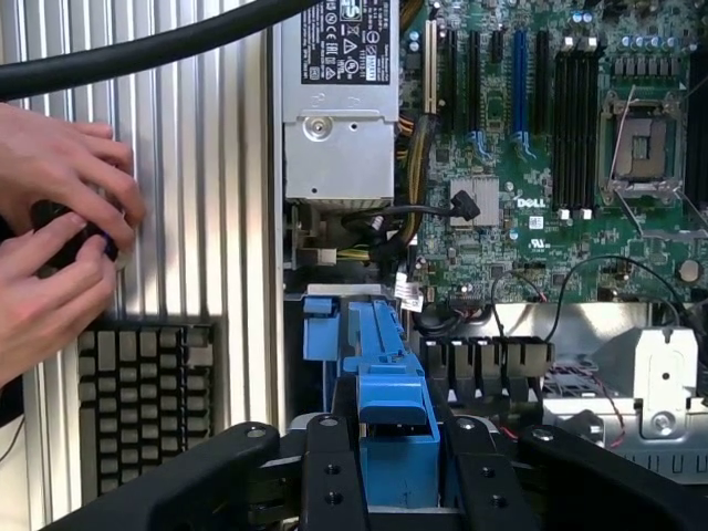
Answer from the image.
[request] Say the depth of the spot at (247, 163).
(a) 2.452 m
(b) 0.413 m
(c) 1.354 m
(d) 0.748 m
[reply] (b) 0.413 m
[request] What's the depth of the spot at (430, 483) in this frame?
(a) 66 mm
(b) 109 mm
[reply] (b) 109 mm
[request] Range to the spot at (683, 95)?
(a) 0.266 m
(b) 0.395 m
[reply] (b) 0.395 m
